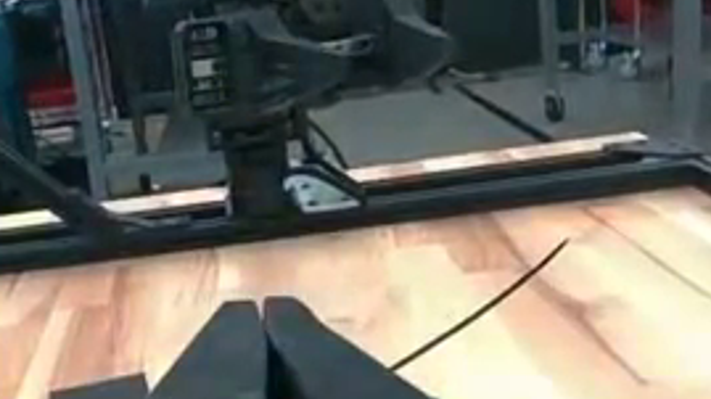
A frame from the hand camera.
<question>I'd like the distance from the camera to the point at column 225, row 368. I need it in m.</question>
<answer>The point at column 225, row 368 sits about 0.082 metres away.</answer>
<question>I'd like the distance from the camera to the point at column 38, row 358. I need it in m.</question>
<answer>The point at column 38, row 358 sits about 0.548 metres away.</answer>
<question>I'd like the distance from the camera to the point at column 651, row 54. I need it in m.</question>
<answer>The point at column 651, row 54 sits about 3.682 metres away.</answer>
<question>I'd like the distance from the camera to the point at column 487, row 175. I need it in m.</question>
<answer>The point at column 487, row 175 sits about 0.784 metres away.</answer>
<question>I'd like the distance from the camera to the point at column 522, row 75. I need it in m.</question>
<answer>The point at column 522, row 75 sits about 4.032 metres away.</answer>
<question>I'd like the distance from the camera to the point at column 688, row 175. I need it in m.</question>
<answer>The point at column 688, row 175 sits about 0.765 metres away.</answer>
